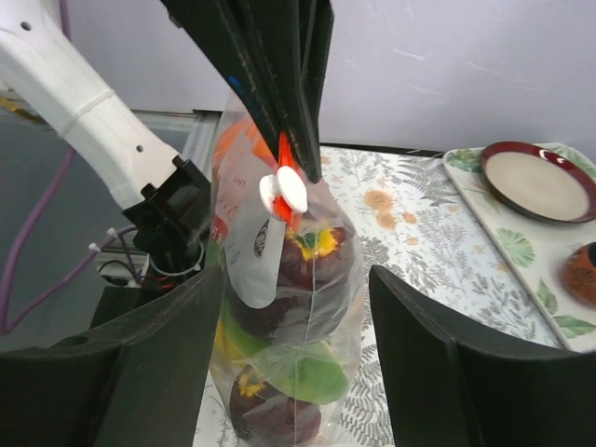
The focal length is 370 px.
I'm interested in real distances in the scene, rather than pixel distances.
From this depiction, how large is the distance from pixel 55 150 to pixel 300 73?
0.597 meters

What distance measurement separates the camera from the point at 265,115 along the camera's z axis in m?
0.132

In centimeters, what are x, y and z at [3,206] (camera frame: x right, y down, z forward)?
(-40.6, -2.9, 49.8)

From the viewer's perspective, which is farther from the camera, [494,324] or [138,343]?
[494,324]

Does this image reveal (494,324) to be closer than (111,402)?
No

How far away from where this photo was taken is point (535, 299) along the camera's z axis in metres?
0.480

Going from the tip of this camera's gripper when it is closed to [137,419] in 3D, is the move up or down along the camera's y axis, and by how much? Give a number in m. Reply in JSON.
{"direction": "down", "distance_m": 0.020}

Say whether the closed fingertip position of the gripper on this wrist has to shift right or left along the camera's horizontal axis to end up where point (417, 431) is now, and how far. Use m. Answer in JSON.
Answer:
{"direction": "right", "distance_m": 0.032}

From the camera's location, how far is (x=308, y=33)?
140mm

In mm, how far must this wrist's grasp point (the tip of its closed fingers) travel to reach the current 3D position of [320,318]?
24

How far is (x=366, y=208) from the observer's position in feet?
1.854

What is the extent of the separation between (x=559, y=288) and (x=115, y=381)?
0.587m

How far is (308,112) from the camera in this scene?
140 mm

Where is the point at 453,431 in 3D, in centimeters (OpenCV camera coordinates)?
(3.0, 4.0, 7.1)

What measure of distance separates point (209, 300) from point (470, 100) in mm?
673

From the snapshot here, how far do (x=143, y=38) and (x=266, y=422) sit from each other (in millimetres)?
592

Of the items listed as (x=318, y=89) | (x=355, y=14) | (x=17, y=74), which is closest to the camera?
(x=318, y=89)

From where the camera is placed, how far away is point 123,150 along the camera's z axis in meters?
0.325

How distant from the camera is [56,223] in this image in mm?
487

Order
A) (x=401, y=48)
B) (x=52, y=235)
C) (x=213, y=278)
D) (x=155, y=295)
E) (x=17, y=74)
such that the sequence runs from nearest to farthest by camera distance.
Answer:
(x=213, y=278) → (x=17, y=74) → (x=155, y=295) → (x=52, y=235) → (x=401, y=48)

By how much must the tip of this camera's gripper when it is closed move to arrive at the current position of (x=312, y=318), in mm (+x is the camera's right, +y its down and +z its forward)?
(7, 20, 6)

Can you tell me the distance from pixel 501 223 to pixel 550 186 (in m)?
0.144

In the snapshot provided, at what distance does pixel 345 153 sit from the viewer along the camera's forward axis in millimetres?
645

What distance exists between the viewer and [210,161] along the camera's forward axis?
0.596m

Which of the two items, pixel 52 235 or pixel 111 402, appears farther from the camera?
pixel 52 235

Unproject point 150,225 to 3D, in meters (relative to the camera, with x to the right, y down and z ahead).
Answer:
(-0.145, -0.002, 0.358)

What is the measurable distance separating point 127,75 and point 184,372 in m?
0.646
